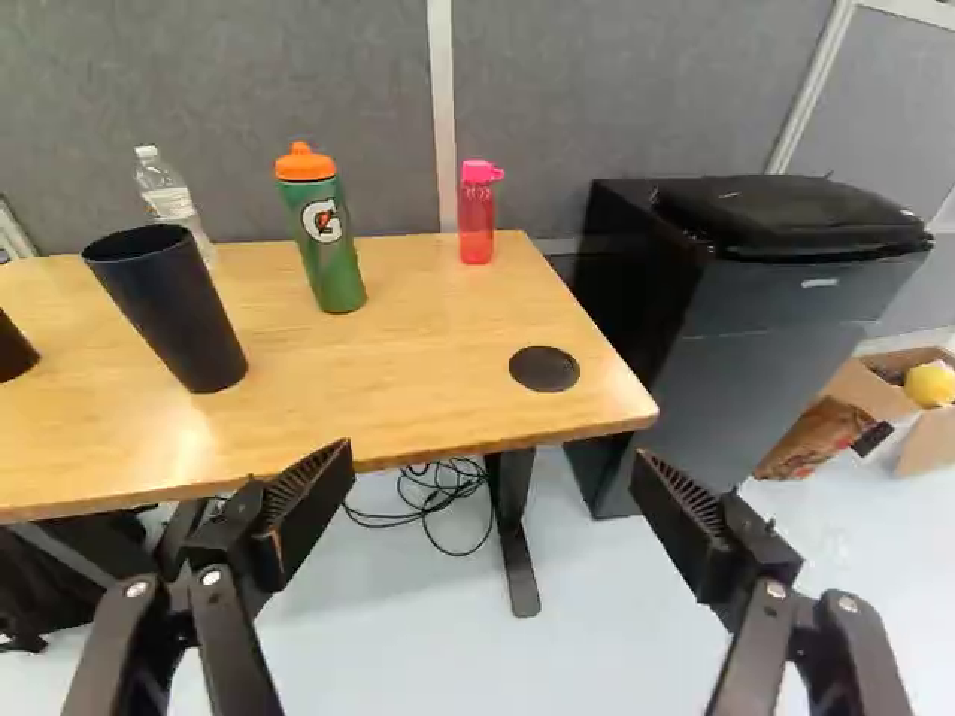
**To grasp the green bottle seen at [309, 187], what opening width is needed?**
7.5 centimetres

**Identify whichever of the green bottle seen at [309, 187] and the pink bottle seen at [475, 197] lies farther from the camera.**
The pink bottle

**Looking at the black tumbler seen at [151, 269], how wide is it?**
8.6 centimetres

**Work out how far the black tumbler seen at [151, 269] is from the camera's viewpoint.**
31.7 centimetres

